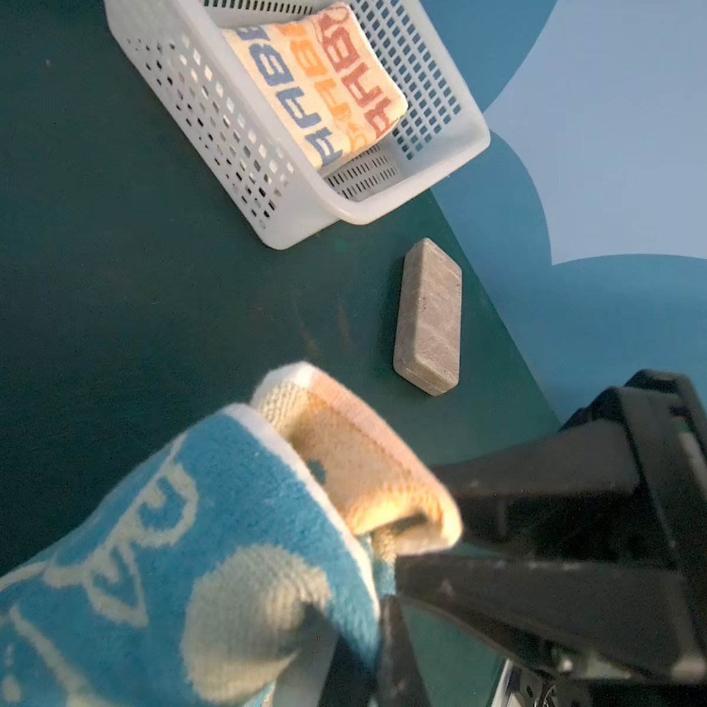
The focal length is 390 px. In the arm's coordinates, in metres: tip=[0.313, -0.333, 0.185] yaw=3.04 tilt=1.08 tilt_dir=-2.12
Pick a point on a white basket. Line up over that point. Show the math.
White basket: pixel (167, 33)
Going straight down, the gripper lands at: (166, 605)
Gap right in the picture ~ -0.080 m
Gap up in the picture ~ 0.291 m
Picture right, in the arm's axes = (cos(yaw), sin(yaw)) = (cos(3.04), sin(3.04)) = (-0.995, 0.101)
Picture up, in the arm's axes = (-sin(yaw), cos(yaw)) = (-0.101, -0.995)
Move = gap right * picture right + gap up * picture up = -0.080 * (-0.995, 0.101) + 0.291 * (-0.101, -0.995) = (0.050, -0.298) m
New position = tip + move = (0.313, -0.333) + (0.050, -0.298) = (0.363, -0.631) m
Distance to move = sqrt(0.050**2 + (-0.298)**2) = 0.302 m
Already lined up (within 0.02 m)? 0.302 >= 0.02, so no
